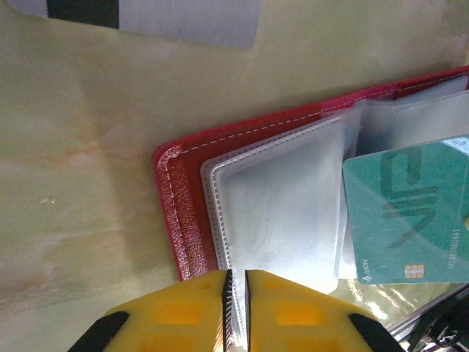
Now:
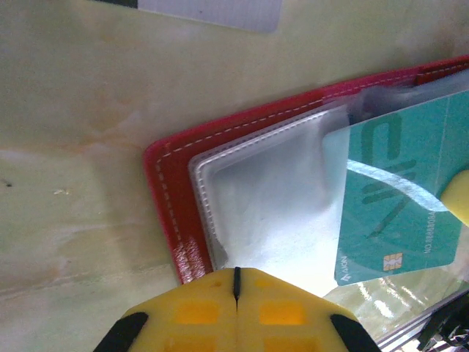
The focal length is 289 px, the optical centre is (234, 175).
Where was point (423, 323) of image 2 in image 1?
[413, 324]
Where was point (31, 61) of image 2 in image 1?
[17, 78]
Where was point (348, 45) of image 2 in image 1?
[324, 60]
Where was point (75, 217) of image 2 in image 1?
[61, 225]
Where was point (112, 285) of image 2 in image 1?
[98, 291]
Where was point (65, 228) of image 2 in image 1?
[51, 235]
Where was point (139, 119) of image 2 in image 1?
[122, 131]
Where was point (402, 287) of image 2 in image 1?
[391, 289]
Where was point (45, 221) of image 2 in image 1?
[31, 229]
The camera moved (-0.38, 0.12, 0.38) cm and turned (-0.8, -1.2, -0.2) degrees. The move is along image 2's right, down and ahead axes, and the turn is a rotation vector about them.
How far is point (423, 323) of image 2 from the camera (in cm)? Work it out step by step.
Match in image 1: (413, 324)
Lens distortion: small
Without the rotation = (413, 324) rotated by (0.8, 1.2, 0.2) degrees = (420, 321)
Parallax in x = 420 − 423 = -3 px, too small to triangulate
Depth ≈ 34.4 cm
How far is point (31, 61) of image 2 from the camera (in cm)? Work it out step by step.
Match in image 1: (17, 78)
Lens distortion: small
Without the rotation = (17, 78) rotated by (0.8, 1.2, 0.2) degrees = (26, 74)
Parallax in y = 74 − 61 = 13 px
Pixels from centre = 74 − 175 = -101 px
Depth = (focal length × move down − pixels from centre × move ahead) / parallax = (289 × 0.12 − (-101) × 0.38) / 13 = (34.68 − (-38.38)) / 13 = 73.06 / 13 = 5.6 cm
